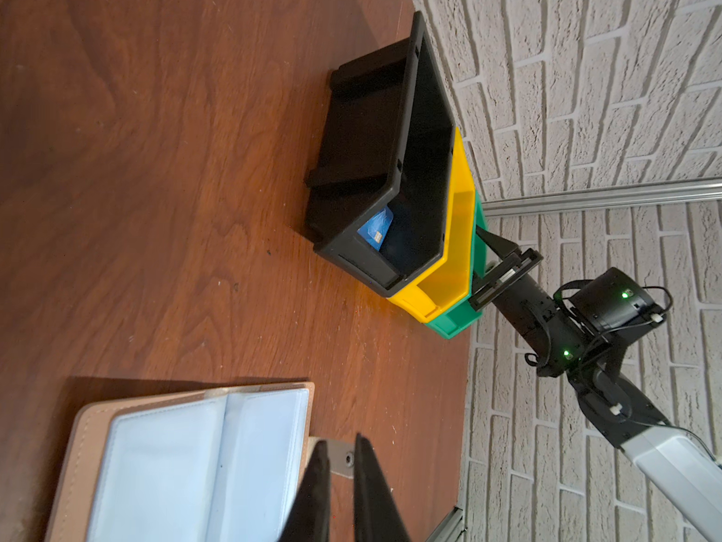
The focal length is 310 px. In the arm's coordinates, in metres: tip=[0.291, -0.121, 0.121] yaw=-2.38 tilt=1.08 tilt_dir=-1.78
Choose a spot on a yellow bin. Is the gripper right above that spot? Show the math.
Yellow bin: pixel (451, 288)
Spot straight below the gripper: (154, 384)
Offset right in the picture ≈ 0.326 m
Offset up in the picture ≈ 0.045 m
Picture right, in the arm's axes = (cos(yaw), sin(yaw)) = (cos(-2.38), sin(-2.38)) = (-0.724, -0.690)
Picture up, in the arm's axes = (-sin(yaw), cos(yaw)) = (0.690, -0.724)
Move = offset right · picture right + offset up · picture up = 0.326 · (-0.724, -0.690) + 0.045 · (0.690, -0.724) = (-0.205, -0.258) m
New position = tip + move = (0.291, -0.121) + (-0.205, -0.258) = (0.086, -0.379) m
Distance to move = √((-0.205)² + (-0.258)²) = 0.330 m
Lined up (within 0.02 m)? 0.330 ≥ 0.02, so no
